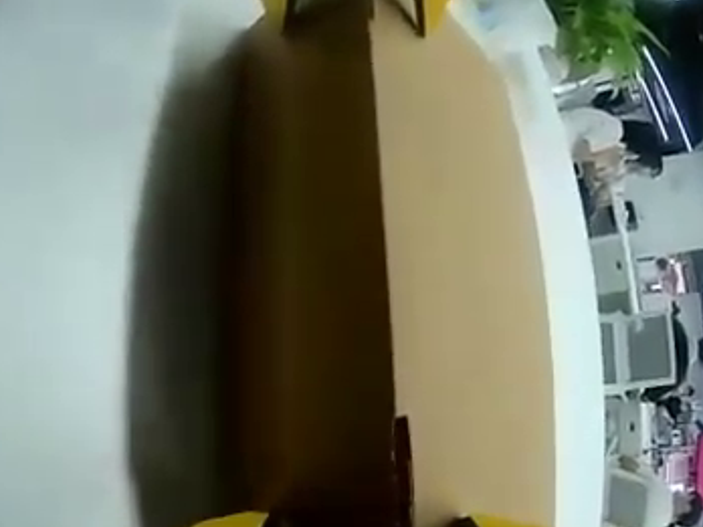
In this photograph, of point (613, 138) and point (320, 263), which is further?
point (613, 138)

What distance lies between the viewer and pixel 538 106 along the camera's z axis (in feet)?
3.19

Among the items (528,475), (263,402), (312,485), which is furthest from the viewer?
(528,475)

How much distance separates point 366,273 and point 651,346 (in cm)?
261.2

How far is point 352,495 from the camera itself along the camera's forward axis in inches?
4.12

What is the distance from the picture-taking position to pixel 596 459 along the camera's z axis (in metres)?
0.80

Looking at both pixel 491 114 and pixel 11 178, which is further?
pixel 491 114

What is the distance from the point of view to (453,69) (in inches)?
7.85

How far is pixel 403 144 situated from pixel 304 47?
7.2cm

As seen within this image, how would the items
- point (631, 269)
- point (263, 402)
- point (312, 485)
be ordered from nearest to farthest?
point (312, 485)
point (263, 402)
point (631, 269)

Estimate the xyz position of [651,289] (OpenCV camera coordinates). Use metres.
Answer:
(3.148, 0.143, 3.673)

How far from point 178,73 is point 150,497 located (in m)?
0.20

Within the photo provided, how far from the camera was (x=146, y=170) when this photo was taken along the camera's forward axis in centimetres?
17.2

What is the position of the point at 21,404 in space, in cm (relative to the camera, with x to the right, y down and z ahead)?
(-11.6, 4.4, 11.0)

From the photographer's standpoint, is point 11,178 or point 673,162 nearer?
point 11,178

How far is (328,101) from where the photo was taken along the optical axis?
145 millimetres

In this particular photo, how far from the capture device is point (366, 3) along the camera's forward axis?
0.16 m

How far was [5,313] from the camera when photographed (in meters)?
0.11

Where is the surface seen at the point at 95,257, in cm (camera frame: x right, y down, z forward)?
(-10.1, -0.6, 14.7)

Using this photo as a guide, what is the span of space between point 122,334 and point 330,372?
0.293 ft

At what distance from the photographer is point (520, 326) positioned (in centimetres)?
18.7

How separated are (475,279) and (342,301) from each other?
0.205 ft
